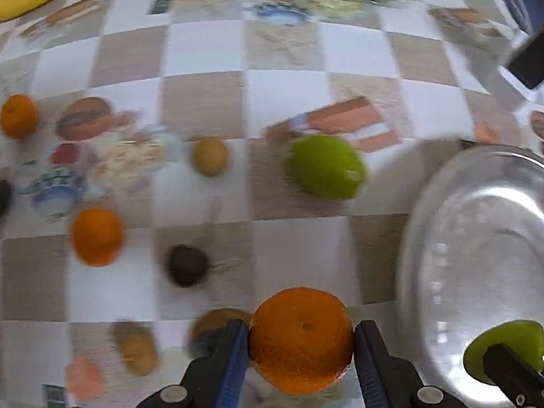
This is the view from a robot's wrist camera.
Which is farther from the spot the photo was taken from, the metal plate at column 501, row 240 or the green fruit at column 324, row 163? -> The metal plate.
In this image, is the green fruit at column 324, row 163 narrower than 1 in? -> No
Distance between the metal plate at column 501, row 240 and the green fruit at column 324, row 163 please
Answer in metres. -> About 0.165 m.
